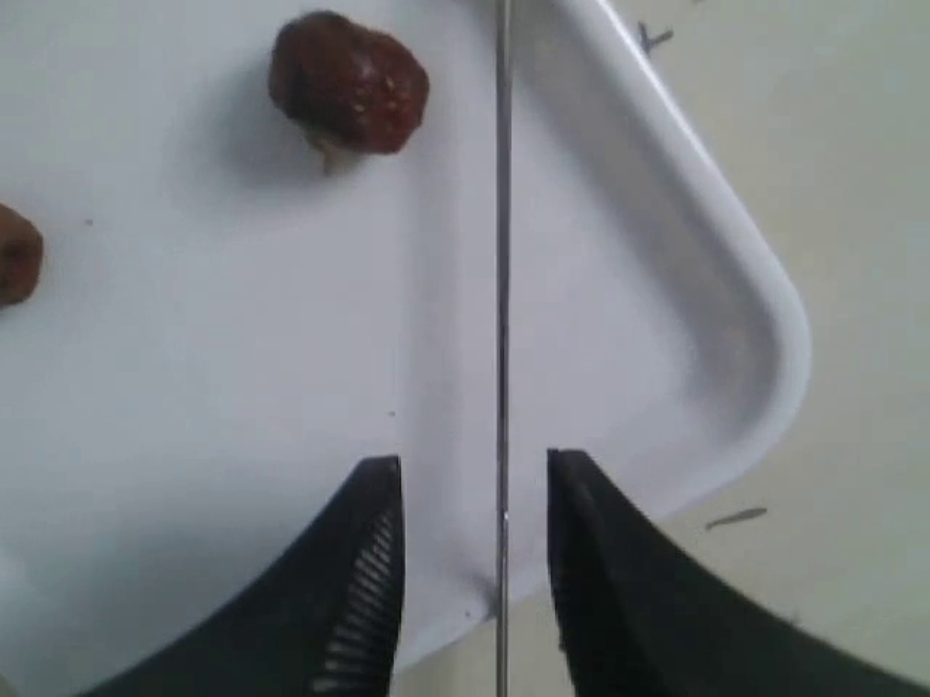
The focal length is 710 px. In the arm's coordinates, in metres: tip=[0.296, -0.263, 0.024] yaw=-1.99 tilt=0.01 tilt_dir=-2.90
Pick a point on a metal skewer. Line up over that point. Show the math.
Metal skewer: at (502, 289)
Where the gripper would land: (469, 406)
Gap right in the image ≈ 0.007 m
Gap up in the image ≈ 0.026 m
Image right, in the arm's axes = (cos(yaw), sin(yaw)) = (cos(-1.99), sin(-1.99)) = (-0.407, -0.913)
Image up, in the arm's axes = (-sin(yaw), cos(yaw)) = (0.913, -0.407)
Move = gap right · image right + gap up · image up = 0.007 · (-0.407, -0.913) + 0.026 · (0.913, -0.407) = (0.021, -0.017) m
Target = tip + move = (0.296, -0.263) + (0.021, -0.017) = (0.317, -0.280) m
Distance to move = √(0.021² + (-0.017)²) = 0.027 m
Lined up to begin with (within 0.02 m)? 0.027 ≥ 0.02, so no
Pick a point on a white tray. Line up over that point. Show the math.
White tray: at (218, 363)
Where the gripper would land: (469, 406)
Gap right in the image ≈ -0.052 m
Gap up in the image ≈ 0.009 m
Image right, in the arm's axes = (cos(yaw), sin(yaw)) = (cos(-1.99), sin(-1.99)) = (-0.407, -0.913)
Image up, in the arm's axes = (-sin(yaw), cos(yaw)) = (0.913, -0.407)
Move = gap right · image right + gap up · image up = -0.052 · (-0.407, -0.913) + 0.009 · (0.913, -0.407) = (0.029, 0.044) m
Target = tip + move = (0.296, -0.263) + (0.029, 0.044) = (0.325, -0.219) m
Distance to move = √(0.029² + 0.044²) = 0.053 m
Lined up to begin with (within 0.02 m)? 0.053 ≥ 0.02, so no
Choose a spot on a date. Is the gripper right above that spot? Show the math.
Date: at (349, 80)
Where the gripper would land: (469, 406)
Gap right in the image ≈ -0.020 m
Gap up in the image ≈ 0.067 m
Image right, in the arm's axes = (cos(yaw), sin(yaw)) = (cos(-1.99), sin(-1.99)) = (-0.407, -0.913)
Image up, in the arm's axes = (-sin(yaw), cos(yaw)) = (0.913, -0.407)
Move = gap right · image right + gap up · image up = -0.020 · (-0.407, -0.913) + 0.067 · (0.913, -0.407) = (0.069, -0.009) m
Target = tip + move = (0.296, -0.263) + (0.069, -0.009) = (0.365, -0.272) m
Distance to move = √(0.069² + (-0.009)²) = 0.070 m
Lined up (within 0.02 m)? 0.070 ≥ 0.02, so no
